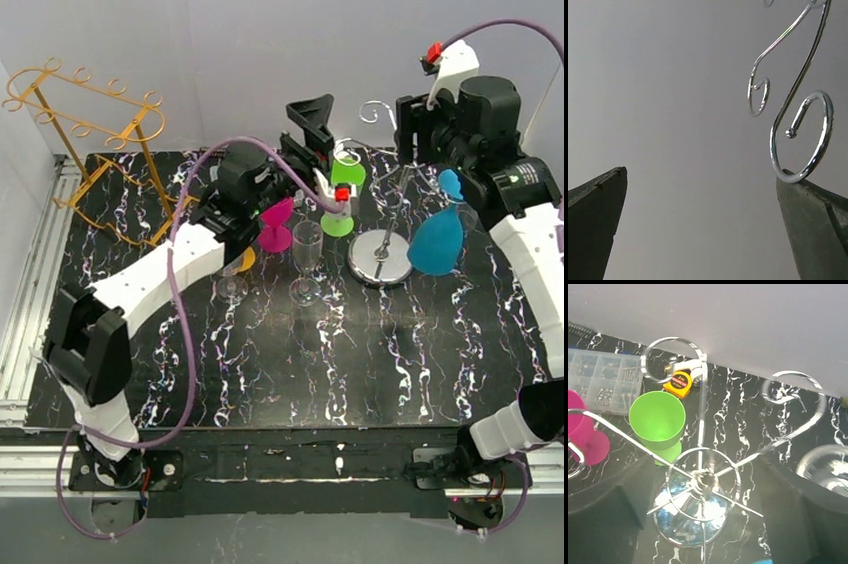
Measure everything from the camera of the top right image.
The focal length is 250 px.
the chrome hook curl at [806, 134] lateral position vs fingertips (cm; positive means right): 20.1
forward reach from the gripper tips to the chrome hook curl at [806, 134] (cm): 24.4
